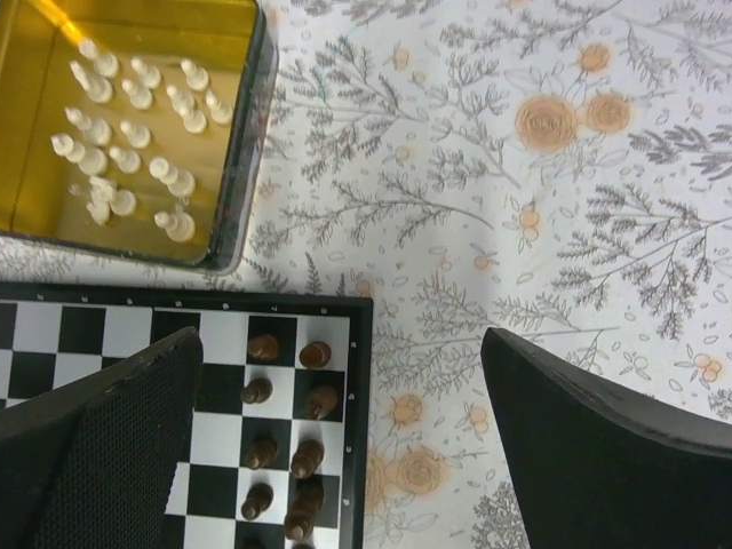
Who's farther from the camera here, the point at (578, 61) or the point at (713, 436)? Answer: the point at (578, 61)
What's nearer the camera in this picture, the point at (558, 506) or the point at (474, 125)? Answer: the point at (558, 506)
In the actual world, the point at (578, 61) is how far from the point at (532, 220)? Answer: 11.3 centimetres
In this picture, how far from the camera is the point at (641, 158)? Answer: 32.7 centimetres
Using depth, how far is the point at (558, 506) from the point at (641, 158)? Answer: 29.3 centimetres
